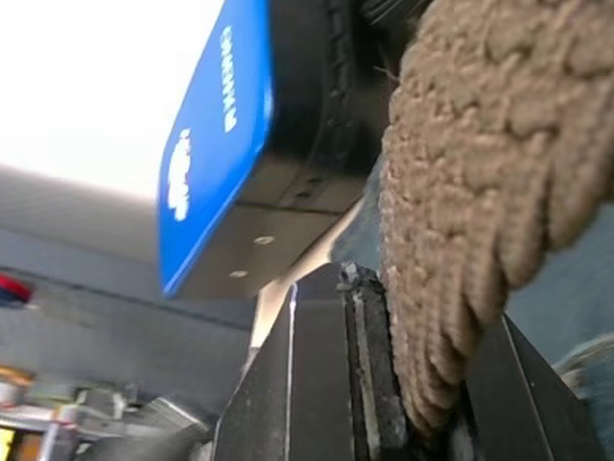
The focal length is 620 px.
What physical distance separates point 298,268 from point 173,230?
138 mm

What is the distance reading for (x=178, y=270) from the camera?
58.6 cm

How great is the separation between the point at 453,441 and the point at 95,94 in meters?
0.73

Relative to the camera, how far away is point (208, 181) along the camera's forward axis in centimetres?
51.8

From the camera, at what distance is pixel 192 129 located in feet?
1.89

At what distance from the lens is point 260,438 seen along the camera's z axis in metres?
0.06

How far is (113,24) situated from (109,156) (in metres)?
0.25

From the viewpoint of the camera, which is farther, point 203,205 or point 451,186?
point 203,205

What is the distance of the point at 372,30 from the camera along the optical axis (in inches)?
17.90

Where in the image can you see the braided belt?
(591,80)

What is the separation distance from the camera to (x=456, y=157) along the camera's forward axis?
59mm

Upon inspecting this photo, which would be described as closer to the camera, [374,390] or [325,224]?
[374,390]

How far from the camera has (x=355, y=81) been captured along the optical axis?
43.7 centimetres

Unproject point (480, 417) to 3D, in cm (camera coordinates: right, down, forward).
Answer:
(1.7, 1.8, 6.0)

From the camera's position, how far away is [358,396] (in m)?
0.06

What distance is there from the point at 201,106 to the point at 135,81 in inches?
6.88

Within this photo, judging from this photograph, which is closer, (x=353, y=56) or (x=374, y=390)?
(x=374, y=390)

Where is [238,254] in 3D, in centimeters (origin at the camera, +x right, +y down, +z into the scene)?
(-6.0, 2.1, 54.8)
